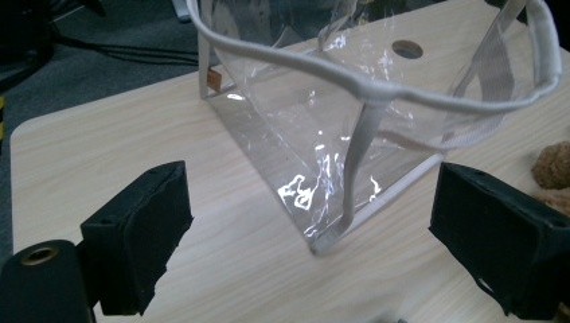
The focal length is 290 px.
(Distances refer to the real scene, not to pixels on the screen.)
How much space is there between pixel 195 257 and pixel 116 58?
4.644 ft

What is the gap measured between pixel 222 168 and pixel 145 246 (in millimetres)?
263

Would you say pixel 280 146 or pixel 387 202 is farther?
pixel 280 146

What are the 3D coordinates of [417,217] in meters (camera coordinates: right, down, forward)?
(0.140, 0.059, 0.306)

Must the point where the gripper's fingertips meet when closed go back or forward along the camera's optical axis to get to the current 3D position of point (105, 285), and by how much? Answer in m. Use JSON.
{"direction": "back", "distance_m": 0.052}

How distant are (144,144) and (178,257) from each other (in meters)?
0.144

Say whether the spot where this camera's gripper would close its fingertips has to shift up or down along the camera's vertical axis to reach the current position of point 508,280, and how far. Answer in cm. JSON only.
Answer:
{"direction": "down", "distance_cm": 1.9}

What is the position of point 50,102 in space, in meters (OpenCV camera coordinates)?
(-0.963, -0.241, 1.187)

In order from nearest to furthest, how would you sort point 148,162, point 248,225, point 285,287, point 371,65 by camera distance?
point 285,287, point 248,225, point 148,162, point 371,65

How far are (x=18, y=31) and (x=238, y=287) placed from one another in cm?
159.3

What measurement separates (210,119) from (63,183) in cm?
17.1

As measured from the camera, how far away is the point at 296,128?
364mm

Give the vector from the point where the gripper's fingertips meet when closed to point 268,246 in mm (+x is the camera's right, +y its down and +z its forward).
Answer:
(-26, 74, 167)

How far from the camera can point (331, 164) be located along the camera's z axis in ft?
1.103

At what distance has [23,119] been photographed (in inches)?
44.67

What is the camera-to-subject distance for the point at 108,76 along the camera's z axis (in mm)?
1290

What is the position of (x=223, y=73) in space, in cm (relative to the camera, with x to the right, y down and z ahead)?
(-8.6, -12.5, 41.2)

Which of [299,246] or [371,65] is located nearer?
[299,246]

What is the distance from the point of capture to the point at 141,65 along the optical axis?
4.392ft

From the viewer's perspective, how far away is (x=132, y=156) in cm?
32.9

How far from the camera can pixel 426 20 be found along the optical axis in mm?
518

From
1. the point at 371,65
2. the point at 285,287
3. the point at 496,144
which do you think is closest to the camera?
the point at 285,287

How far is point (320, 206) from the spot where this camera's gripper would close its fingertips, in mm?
200

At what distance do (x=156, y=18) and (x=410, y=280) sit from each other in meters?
1.749

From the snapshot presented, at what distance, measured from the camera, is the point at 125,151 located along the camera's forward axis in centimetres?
33.3

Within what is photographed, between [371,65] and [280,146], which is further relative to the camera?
[371,65]

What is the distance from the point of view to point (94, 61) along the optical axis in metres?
1.339
